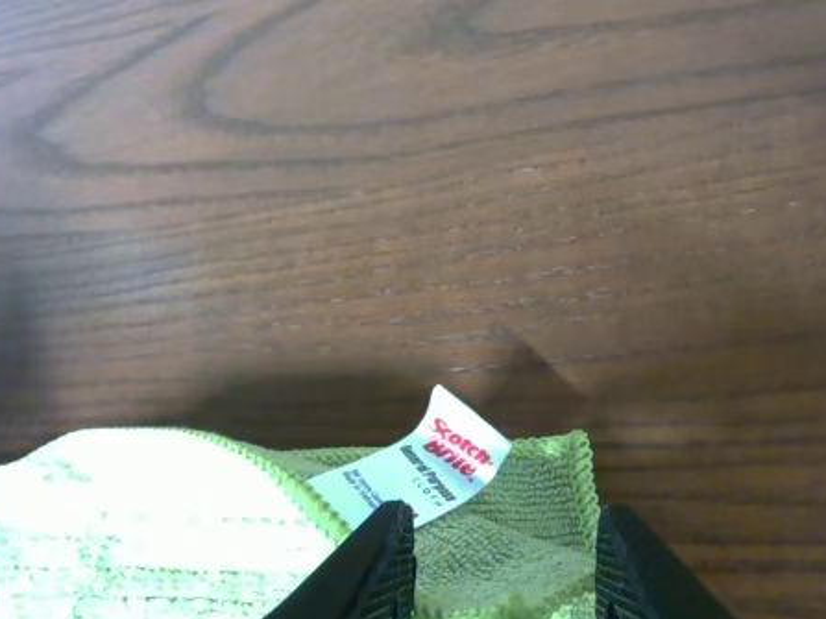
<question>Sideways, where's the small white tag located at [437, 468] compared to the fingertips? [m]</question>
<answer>left 0.015 metres</answer>
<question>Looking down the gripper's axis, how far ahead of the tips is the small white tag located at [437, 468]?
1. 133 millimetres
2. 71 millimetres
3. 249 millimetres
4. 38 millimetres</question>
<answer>4</answer>
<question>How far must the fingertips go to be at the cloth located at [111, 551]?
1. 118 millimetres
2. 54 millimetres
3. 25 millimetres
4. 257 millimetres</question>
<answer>1</answer>
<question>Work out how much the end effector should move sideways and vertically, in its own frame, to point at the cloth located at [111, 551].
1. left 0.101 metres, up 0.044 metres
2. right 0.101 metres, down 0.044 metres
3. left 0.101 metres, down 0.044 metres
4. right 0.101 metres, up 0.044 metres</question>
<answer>3</answer>
